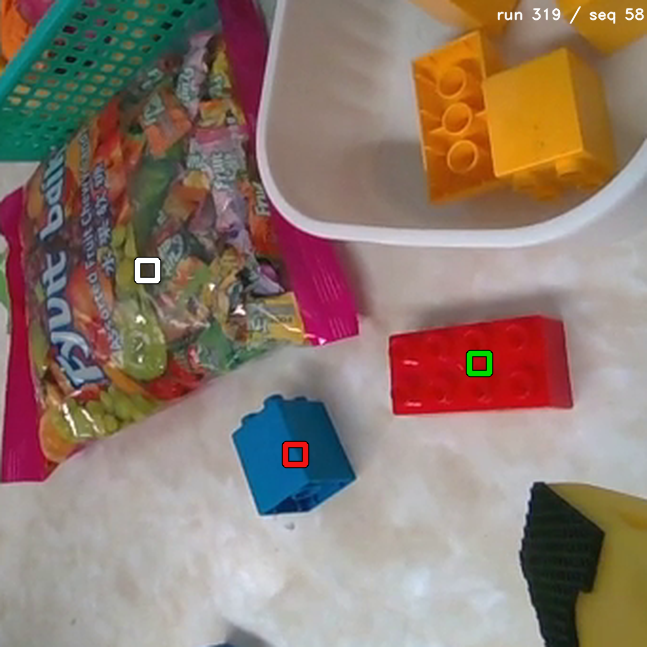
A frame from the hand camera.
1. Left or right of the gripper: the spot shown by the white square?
Left
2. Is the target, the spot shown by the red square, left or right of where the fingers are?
Right
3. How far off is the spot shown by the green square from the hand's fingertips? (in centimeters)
Approx. 19.4 cm
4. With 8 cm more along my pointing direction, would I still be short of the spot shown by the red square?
Yes
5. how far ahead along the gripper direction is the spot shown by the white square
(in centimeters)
Approx. 26.6 cm
